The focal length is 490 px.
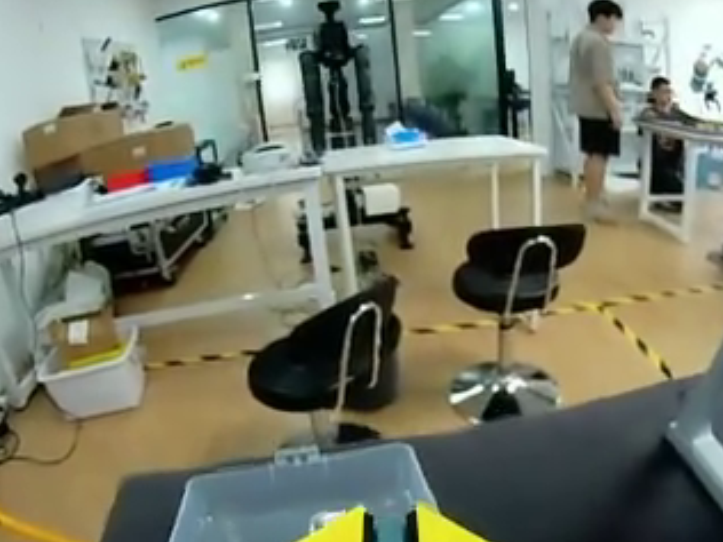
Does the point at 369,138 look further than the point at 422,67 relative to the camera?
No

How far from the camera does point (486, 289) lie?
1.250m

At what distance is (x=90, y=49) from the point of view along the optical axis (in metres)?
3.236

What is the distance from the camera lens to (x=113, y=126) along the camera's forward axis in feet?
10.062

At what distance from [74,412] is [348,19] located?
507.1 centimetres

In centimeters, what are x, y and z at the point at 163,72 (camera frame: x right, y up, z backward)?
(-234.4, 241.4, -510.8)

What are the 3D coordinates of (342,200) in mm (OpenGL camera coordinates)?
(-66, 239, -1627)

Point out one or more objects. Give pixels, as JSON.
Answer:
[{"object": "clear box", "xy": [287, 527]}]

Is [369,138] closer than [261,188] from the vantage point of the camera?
No

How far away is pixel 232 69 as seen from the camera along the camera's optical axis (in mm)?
5227

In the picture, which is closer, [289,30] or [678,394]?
[678,394]

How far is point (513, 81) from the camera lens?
17.857 feet

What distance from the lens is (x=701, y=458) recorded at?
240 millimetres

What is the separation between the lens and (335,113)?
288.3cm

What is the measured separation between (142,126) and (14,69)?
6.983 ft

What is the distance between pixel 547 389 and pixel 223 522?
1.456 metres

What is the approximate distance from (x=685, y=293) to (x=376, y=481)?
2.409 meters

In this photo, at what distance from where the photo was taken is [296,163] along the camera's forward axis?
63.46 inches
